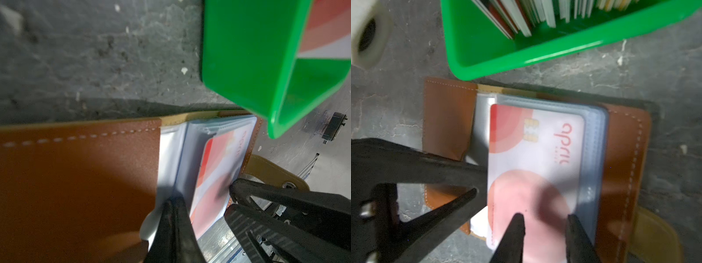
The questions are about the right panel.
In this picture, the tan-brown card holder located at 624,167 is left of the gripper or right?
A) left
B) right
B)
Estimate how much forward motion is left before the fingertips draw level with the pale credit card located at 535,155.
1.8 centimeters
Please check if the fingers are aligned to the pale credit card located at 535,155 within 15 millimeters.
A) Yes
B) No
B)
